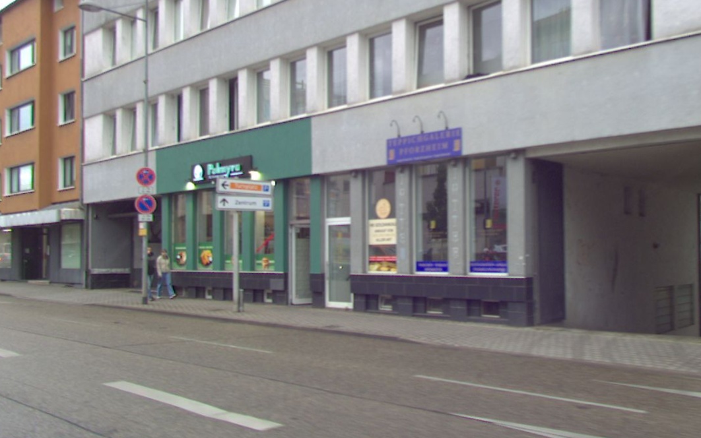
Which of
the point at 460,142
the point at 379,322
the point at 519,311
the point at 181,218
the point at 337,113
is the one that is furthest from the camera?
the point at 181,218

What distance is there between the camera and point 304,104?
771 inches

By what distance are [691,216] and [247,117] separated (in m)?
14.7

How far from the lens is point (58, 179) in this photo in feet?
96.7

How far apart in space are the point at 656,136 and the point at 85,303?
19.6 metres

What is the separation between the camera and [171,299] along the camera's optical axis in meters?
23.1

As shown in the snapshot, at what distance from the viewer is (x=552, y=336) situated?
12416 millimetres

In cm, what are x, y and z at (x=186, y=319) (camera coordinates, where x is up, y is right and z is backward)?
(-257, -427, -1748)

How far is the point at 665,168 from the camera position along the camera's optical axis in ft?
50.0

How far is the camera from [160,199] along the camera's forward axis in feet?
78.2

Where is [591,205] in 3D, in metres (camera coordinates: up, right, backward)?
(0.31, 5.89, -15.76)

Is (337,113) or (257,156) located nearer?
(337,113)

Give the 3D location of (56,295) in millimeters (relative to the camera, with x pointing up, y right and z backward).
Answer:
(-3049, -11896, -27404)

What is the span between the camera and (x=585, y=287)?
15.3 meters

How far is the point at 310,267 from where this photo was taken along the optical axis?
1954 centimetres

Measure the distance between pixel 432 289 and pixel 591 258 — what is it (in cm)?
405

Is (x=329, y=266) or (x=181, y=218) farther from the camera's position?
(x=181, y=218)

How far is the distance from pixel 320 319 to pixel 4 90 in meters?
24.4

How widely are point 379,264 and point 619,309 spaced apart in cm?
637

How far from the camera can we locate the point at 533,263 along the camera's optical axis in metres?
13.6

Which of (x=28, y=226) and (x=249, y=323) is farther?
(x=28, y=226)

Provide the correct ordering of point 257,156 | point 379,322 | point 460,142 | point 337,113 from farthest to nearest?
point 257,156 > point 337,113 > point 379,322 > point 460,142

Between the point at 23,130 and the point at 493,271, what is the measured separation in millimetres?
26983
